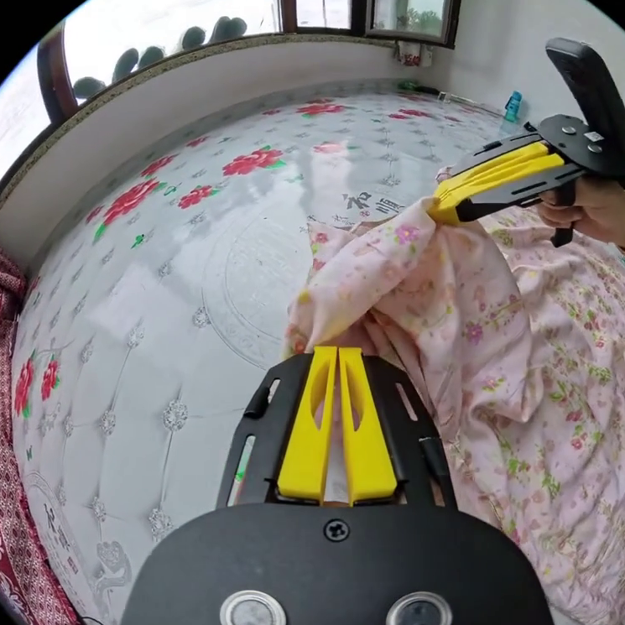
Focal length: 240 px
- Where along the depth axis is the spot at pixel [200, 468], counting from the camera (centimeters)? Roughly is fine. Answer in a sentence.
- Measured from the camera, the spot at pixel [200, 468] is 16 centimeters away.
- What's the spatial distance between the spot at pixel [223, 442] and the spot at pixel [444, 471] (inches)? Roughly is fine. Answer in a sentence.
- Taking depth into account, the spot at pixel [223, 442] and the spot at pixel [444, 471] are 7 inches apart.
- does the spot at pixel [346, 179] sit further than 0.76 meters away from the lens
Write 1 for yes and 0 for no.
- 0
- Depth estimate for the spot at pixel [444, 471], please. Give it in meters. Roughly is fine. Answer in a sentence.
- From the viewpoint of this photo, the spot at pixel [444, 471] is 0.05 meters away.
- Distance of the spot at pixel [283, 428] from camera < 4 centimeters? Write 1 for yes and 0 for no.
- 0
